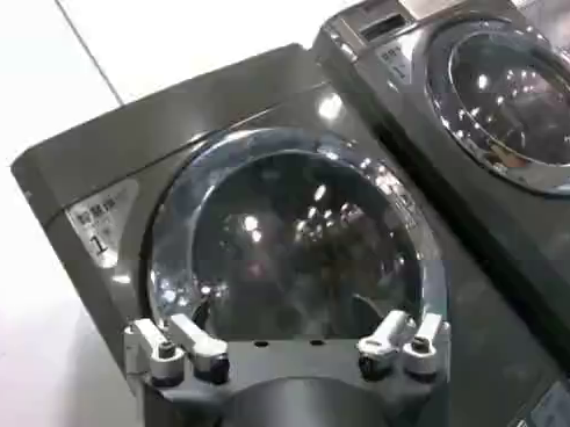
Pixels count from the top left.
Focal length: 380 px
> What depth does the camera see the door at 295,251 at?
70.0 cm
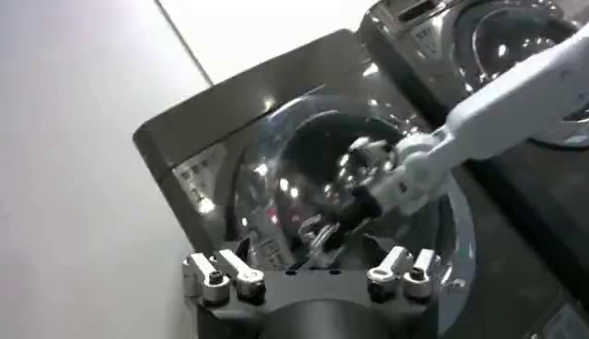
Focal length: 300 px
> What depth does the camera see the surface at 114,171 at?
132.3 cm
